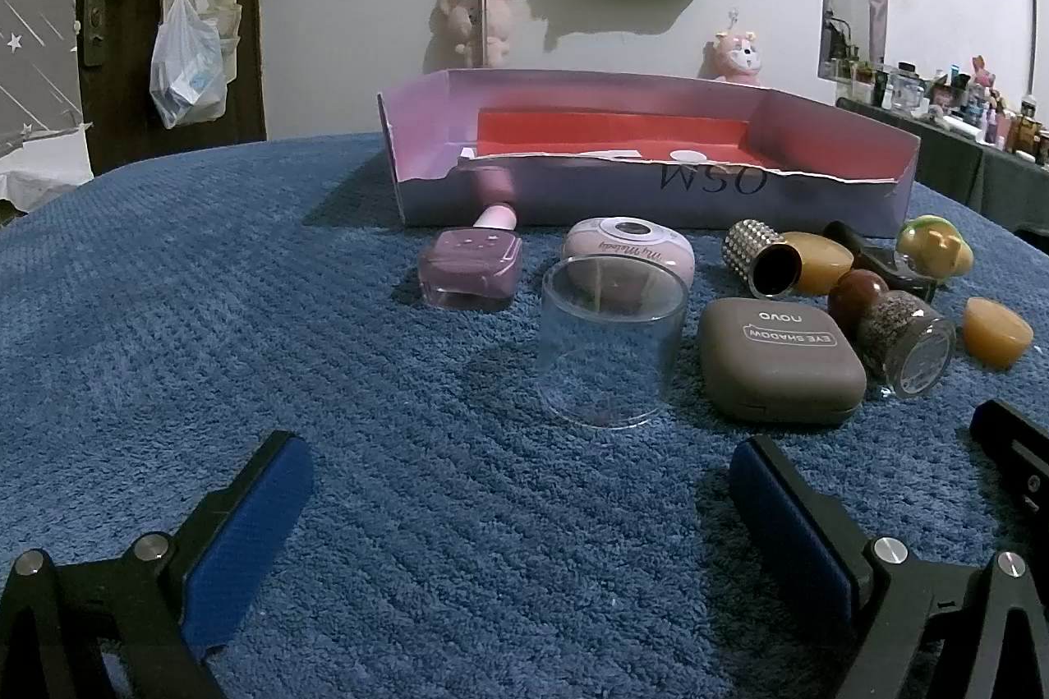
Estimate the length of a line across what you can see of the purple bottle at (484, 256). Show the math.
Physical span ≈ 3.7 cm
Edge pixels: (419, 256), (522, 256)
Span in pixels = 522 − 419 = 103 px
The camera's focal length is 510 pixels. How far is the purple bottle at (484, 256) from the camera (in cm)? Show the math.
Depth = focal length × physical span / span in pixels = 510 × 3.7 / 103 = 18.3 cm
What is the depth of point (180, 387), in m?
0.13
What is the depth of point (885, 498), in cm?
9.5
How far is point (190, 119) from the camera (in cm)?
85.6
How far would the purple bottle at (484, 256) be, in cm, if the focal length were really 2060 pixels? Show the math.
Depth = focal length × physical span / span in pixels = 2060 × 3.7 / 103 = 74.0 cm
